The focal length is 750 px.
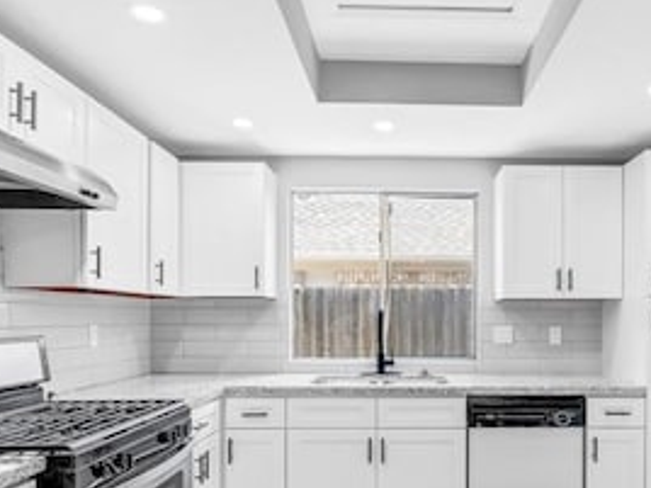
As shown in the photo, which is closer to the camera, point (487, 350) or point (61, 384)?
point (61, 384)

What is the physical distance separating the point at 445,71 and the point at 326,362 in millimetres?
1905

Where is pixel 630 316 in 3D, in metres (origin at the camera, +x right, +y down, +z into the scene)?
(1.67, 0.39, 3.90)

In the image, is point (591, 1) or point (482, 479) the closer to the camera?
point (591, 1)

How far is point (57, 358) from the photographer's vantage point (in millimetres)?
3487

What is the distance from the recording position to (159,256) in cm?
393

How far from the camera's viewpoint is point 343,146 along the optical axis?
14.4ft

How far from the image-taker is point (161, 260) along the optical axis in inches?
156

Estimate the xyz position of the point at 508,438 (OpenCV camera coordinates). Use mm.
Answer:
(955, 1009, 3717)

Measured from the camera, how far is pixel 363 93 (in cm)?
361

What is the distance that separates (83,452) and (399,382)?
2224mm

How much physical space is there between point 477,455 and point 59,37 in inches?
103

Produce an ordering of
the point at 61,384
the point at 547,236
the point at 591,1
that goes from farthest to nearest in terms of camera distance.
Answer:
the point at 547,236 > the point at 61,384 > the point at 591,1

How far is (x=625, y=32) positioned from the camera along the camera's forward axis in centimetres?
261

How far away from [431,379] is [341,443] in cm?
66

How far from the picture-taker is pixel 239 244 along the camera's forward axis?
170 inches

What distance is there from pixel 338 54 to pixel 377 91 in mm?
235

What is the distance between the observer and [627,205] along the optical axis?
159 inches

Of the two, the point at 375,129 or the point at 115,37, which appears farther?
the point at 375,129

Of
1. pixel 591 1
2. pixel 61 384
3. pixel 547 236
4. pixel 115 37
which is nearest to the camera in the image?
pixel 591 1

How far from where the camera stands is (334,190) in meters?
4.71

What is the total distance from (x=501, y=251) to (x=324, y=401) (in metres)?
1.34

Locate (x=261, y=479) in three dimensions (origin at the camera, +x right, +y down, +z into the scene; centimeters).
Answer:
(-32, 121, 378)
